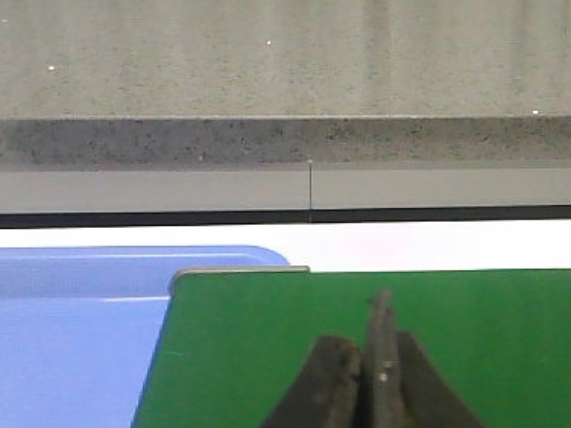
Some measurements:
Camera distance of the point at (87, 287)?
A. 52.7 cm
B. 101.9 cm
A
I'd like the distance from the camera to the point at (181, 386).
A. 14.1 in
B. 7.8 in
A
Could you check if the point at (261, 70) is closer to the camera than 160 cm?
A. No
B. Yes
B
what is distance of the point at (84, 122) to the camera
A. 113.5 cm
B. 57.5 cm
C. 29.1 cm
B
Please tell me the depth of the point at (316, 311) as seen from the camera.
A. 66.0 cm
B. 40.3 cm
B
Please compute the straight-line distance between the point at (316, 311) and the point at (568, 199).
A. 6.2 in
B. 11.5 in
B
